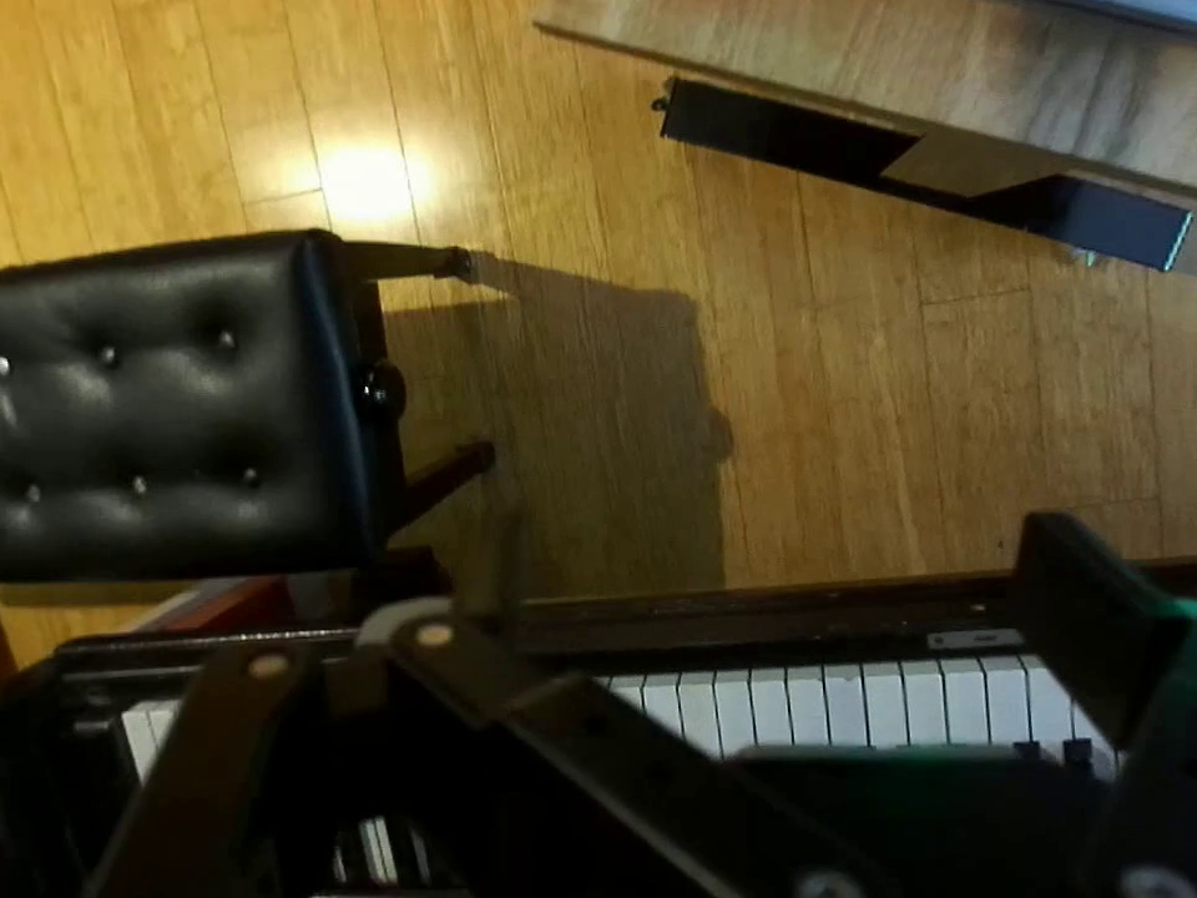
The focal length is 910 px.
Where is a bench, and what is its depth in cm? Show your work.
Pixel: (140, 412)
Endpoints: (119, 252), (130, 580)
Apparent span = sqrt((130 - 119)**2 + (580 - 252)**2) = 328 px
Real span ~ 36.3 cm
Distance from the camera = focal length * real span / apparent span = 910 * 36.3 / 328 = 100.7 cm
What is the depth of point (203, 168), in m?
1.441
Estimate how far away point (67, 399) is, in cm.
100.0
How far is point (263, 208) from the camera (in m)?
1.427
